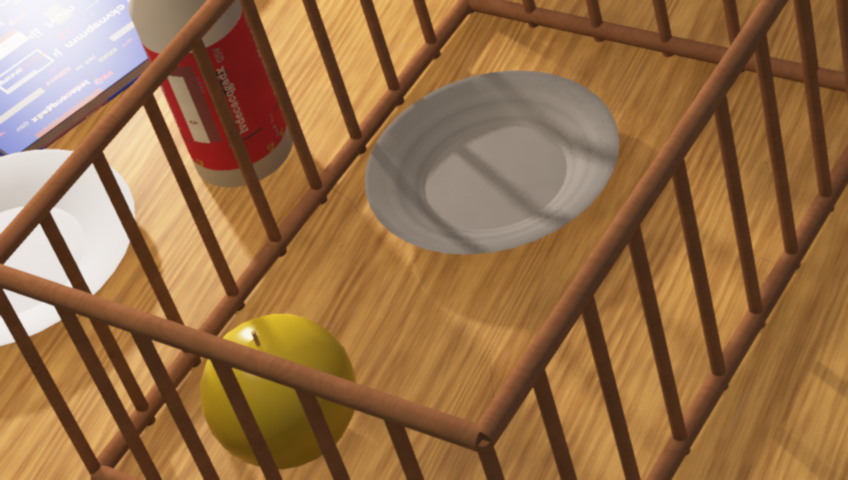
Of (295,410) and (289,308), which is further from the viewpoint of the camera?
(289,308)

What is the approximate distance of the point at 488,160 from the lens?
1.26 meters

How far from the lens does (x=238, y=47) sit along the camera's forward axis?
1235 mm

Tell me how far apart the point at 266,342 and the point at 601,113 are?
0.900ft

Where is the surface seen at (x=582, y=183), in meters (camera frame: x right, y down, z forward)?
(0.093, -0.033, 1.212)

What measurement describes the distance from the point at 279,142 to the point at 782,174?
1.134 feet

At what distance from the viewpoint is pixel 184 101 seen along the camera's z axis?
1.25m

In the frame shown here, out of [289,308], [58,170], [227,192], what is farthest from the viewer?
[227,192]

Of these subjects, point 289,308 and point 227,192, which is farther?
point 227,192

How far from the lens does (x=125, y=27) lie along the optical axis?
1.42 m

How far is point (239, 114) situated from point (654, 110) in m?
0.25

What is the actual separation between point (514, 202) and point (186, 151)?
23.5cm

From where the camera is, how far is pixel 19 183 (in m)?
1.33

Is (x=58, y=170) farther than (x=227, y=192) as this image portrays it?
No

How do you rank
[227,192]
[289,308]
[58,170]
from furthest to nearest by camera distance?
[227,192], [289,308], [58,170]

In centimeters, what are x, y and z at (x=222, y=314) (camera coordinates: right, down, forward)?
(-11.7, 4.3, 120.6)

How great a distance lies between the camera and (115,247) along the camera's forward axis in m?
1.26

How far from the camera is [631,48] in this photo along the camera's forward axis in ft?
4.27

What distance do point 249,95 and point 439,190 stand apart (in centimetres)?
12.9

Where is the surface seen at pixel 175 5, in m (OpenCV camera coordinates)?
(-0.144, -0.136, 1.202)

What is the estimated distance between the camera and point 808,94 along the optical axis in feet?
3.62

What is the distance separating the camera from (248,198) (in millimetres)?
1288

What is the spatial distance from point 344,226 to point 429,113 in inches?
3.61
